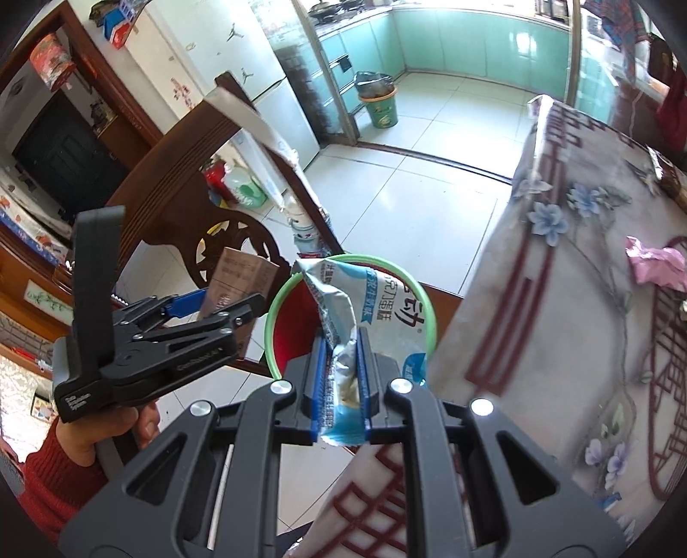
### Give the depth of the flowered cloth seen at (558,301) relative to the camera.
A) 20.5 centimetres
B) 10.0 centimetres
A) 20.5 centimetres

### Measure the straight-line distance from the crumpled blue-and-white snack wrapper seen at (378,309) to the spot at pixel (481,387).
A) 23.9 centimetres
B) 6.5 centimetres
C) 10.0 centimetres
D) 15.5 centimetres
D) 15.5 centimetres

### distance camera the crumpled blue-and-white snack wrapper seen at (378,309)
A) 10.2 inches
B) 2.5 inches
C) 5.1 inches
C) 5.1 inches

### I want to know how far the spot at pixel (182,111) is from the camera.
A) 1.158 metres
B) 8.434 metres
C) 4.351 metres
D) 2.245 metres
A) 1.158 metres

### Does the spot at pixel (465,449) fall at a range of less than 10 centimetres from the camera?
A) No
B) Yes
B) Yes

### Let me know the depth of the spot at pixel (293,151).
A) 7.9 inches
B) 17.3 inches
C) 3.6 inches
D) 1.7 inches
B) 17.3 inches

